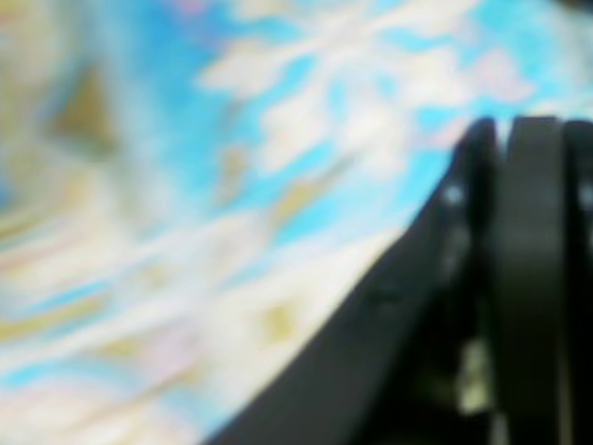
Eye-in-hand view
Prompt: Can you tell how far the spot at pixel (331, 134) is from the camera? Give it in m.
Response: 0.183 m.

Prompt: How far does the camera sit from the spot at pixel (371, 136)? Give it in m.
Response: 0.181 m.

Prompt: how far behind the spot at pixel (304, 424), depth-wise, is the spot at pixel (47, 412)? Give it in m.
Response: 0.115 m.

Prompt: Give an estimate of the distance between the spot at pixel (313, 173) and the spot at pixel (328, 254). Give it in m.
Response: 0.018 m.

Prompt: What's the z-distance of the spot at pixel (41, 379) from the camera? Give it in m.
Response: 0.186 m.

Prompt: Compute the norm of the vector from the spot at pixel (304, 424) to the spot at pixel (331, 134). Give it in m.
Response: 0.118 m.

